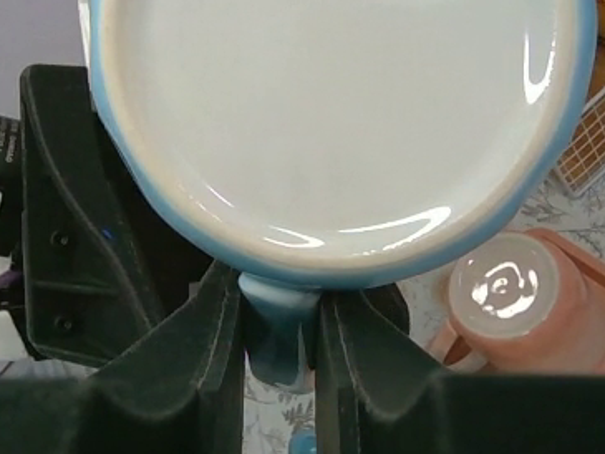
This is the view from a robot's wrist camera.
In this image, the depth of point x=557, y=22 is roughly 9.2 centimeters.
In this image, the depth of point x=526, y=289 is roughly 40.5 centimeters.
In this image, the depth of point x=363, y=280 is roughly 10.3 centimeters.
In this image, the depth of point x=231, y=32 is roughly 9.5 centimeters.
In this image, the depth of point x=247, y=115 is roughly 9.7 centimeters.
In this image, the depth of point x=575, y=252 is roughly 47.3 centimeters.
